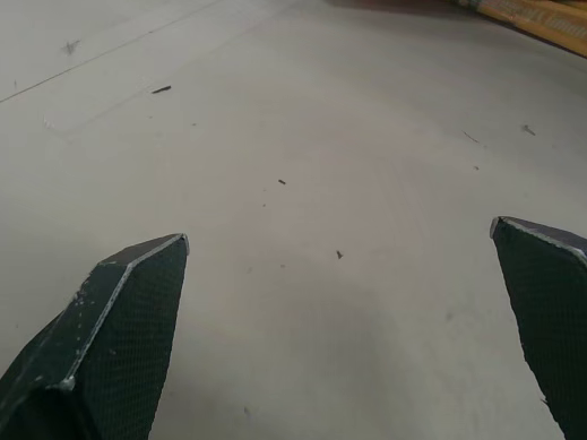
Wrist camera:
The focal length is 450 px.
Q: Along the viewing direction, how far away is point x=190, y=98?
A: 8.0 inches
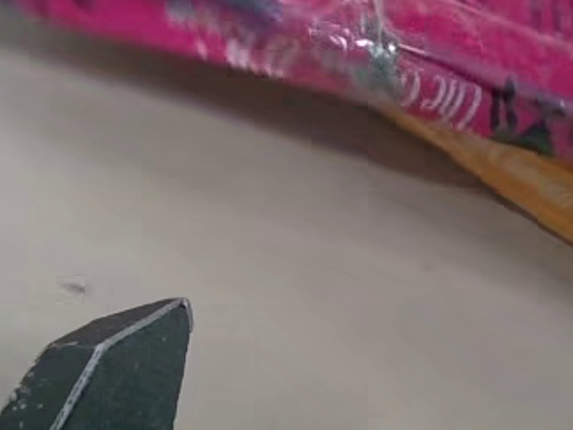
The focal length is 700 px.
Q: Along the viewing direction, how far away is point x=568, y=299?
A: 7.9 inches
